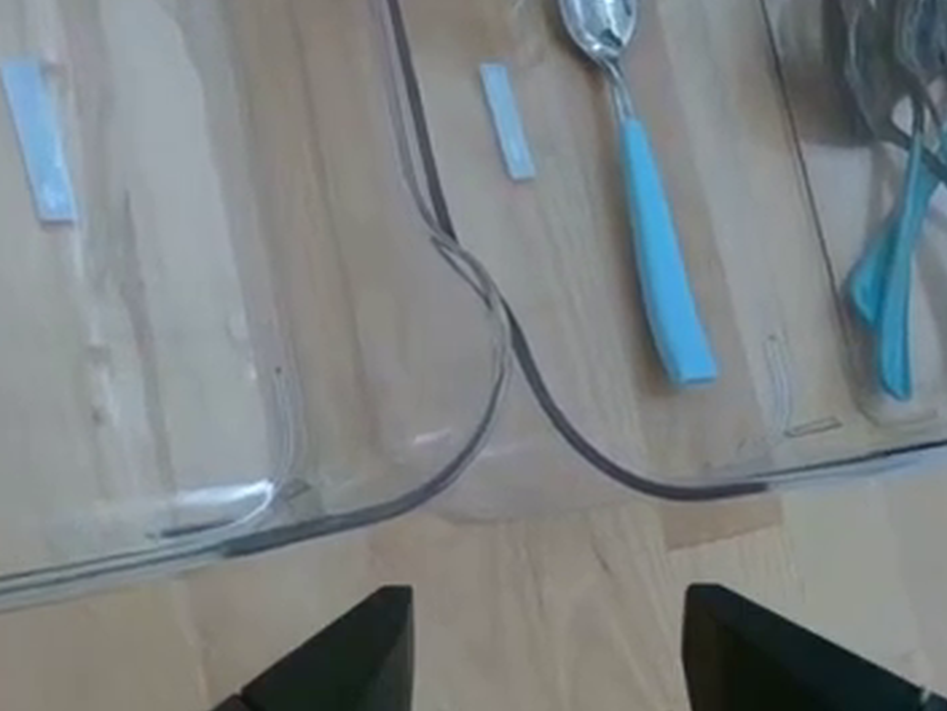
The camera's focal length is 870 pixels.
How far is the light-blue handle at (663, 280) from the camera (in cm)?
29.2
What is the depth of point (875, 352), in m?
0.31
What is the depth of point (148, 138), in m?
0.23
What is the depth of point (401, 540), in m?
0.23
